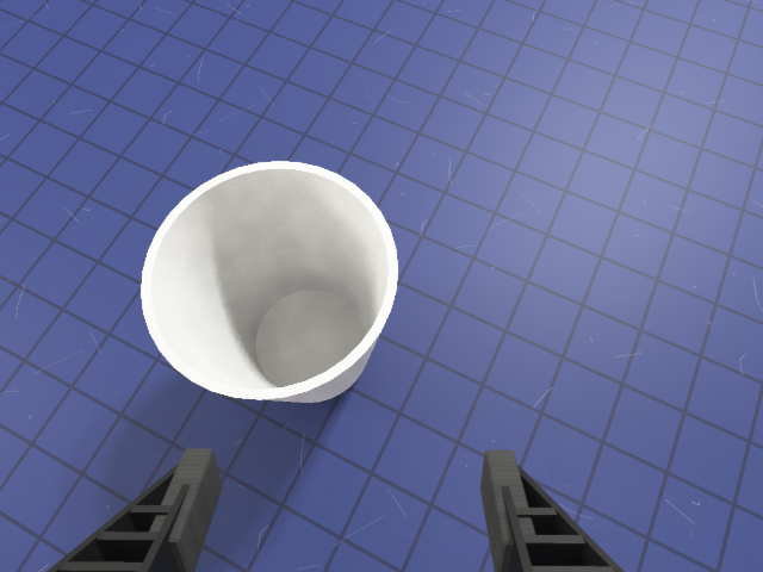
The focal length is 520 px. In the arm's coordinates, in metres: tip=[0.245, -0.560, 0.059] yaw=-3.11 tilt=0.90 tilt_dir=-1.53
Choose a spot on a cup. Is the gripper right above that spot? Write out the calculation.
Cup: at (271, 283)
Going straight down, the gripper lands at: (370, 477)
Gap right in the picture ≈ -0.046 m
Gap up in the picture ≈ 0.084 m
Picture right, in the arm's axes = (cos(yaw), sin(yaw)) = (cos(-3.11), sin(-3.11)) = (-1.000, -0.032)
Picture up, in the arm's axes = (-sin(yaw), cos(yaw)) = (0.032, -1.000)
Move = gap right · picture right + gap up · picture up = -0.046 · (-1.000, -0.032) + 0.084 · (0.032, -1.000) = (0.049, -0.083) m
Goal = tip + move = (0.245, -0.560) + (0.049, -0.083) = (0.294, -0.643) m
Length of the move = √(0.049² + (-0.083)²) = 0.096 m
Lined up (within 0.02 m)? 0.096 ≥ 0.02, so no
